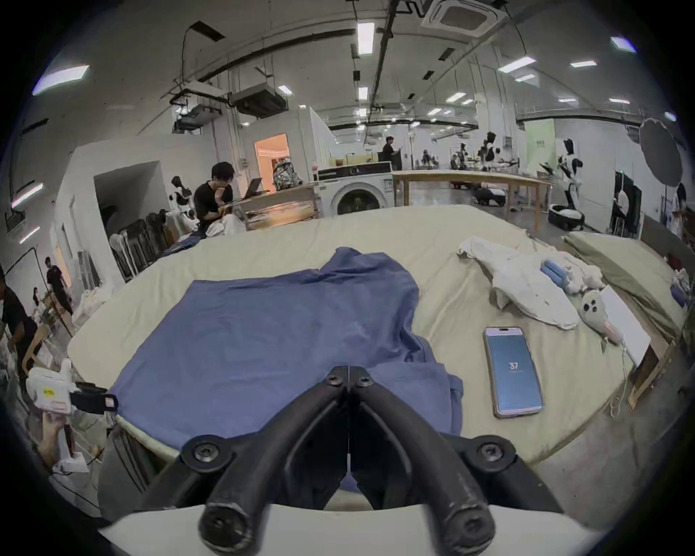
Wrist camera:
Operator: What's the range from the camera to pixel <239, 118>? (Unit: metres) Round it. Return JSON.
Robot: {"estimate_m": 4.82}
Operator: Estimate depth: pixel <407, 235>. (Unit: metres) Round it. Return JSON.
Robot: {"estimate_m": 0.68}
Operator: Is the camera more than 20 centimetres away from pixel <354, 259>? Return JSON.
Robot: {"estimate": true}
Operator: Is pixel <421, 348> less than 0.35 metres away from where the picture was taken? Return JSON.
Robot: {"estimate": true}
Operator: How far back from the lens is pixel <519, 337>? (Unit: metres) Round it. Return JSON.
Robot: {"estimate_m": 0.24}
